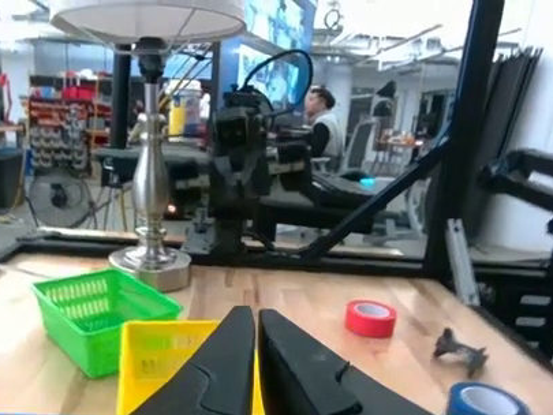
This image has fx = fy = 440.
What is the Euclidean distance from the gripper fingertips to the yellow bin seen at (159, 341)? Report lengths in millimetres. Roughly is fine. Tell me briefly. That's about 286 mm.
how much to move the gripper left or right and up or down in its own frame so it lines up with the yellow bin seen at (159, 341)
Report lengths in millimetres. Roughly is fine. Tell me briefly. Shift 60 mm left and 150 mm down.
